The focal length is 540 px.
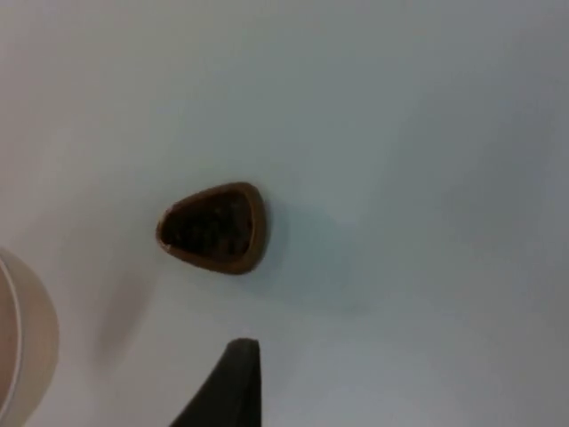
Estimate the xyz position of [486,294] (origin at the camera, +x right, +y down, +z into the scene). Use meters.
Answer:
(0.146, 0.047, 0.392)

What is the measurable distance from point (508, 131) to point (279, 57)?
20.4 centimetres

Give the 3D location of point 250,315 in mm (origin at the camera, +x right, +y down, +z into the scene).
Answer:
(-26, 68, 428)

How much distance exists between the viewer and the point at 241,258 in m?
0.42

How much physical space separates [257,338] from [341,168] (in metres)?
0.15

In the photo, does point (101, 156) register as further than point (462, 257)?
Yes

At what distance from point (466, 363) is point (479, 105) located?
0.20 metres

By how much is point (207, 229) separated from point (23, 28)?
314 mm

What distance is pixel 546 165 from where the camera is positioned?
0.41 metres

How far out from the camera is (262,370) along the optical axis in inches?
16.31

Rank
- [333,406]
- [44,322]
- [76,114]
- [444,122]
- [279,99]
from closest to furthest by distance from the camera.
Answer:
[44,322], [333,406], [444,122], [279,99], [76,114]

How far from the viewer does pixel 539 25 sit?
438 mm

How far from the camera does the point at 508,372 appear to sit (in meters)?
0.38

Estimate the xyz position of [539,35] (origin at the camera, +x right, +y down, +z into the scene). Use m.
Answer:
(0.204, -0.155, 0.436)

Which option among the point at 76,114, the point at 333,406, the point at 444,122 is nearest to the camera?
the point at 333,406

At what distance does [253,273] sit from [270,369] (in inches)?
3.00

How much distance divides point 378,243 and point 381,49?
17.1cm

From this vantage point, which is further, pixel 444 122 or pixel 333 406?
pixel 444 122

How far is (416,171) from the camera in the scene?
42.9 cm

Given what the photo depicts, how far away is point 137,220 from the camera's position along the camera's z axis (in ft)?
1.55

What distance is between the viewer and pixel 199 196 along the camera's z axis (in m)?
0.44

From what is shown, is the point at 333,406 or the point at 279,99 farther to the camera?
the point at 279,99

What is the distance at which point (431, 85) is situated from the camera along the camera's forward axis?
0.45m
